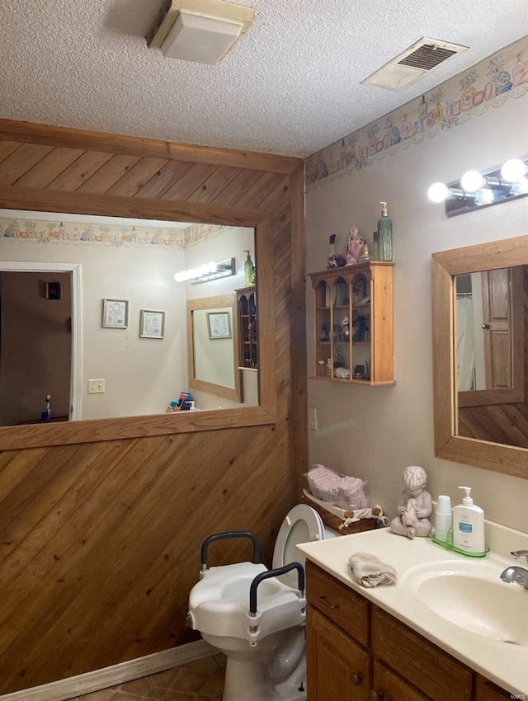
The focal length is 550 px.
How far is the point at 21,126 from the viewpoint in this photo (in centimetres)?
232

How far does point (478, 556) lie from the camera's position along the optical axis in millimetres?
1805

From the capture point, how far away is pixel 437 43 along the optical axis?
68.6 inches

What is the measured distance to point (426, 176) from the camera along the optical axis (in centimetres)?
212

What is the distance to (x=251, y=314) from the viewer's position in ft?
9.29

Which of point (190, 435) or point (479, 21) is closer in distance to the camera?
point (479, 21)

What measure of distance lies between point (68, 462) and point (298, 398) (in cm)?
119

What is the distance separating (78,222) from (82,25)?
1006 millimetres

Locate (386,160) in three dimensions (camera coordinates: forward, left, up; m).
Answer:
(2.32, -0.52, 0.81)

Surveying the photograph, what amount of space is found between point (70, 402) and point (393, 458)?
145 centimetres

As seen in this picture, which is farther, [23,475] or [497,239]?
[23,475]

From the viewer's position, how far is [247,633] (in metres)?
2.10

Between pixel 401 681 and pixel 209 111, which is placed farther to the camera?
pixel 209 111

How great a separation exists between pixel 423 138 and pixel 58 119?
4.92ft

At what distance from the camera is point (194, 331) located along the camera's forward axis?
2.72 meters

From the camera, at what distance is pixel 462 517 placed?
1.84m

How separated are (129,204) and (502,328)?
5.61ft

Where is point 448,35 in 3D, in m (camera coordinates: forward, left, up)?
(1.70, -0.58, 0.98)

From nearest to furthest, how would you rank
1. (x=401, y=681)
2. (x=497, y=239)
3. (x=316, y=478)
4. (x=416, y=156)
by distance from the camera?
(x=401, y=681), (x=497, y=239), (x=416, y=156), (x=316, y=478)

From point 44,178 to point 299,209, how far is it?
49.3 inches

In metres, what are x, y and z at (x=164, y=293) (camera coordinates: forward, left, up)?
(2.67, 0.49, 0.28)

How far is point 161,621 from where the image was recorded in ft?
8.66

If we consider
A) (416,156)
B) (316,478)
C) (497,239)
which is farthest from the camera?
(316,478)
